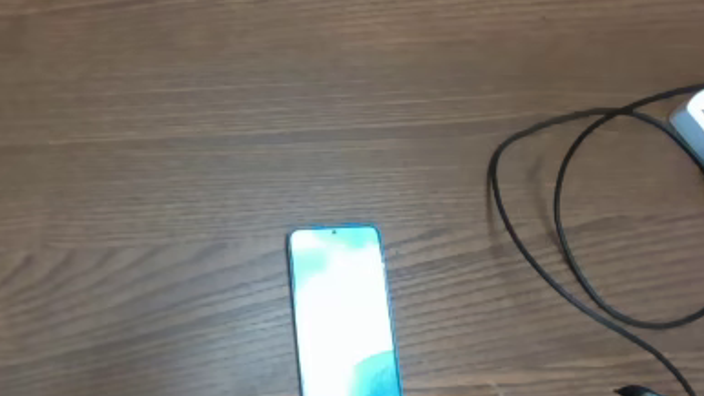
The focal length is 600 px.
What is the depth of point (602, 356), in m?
0.488
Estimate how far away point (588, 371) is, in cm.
48.2
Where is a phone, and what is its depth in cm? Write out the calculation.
Pixel: (345, 342)
Opposite edges: (297, 334), (391, 325)
Span in pixels = sqrt((391 - 297)^2 + (334 - 325)^2) = 94 px
Physical span: about 7.4 cm
Distance from the camera = focal length * physical span / span in pixels = 600 * 7.4 / 94 = 47.2 cm
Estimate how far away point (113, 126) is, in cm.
48.2
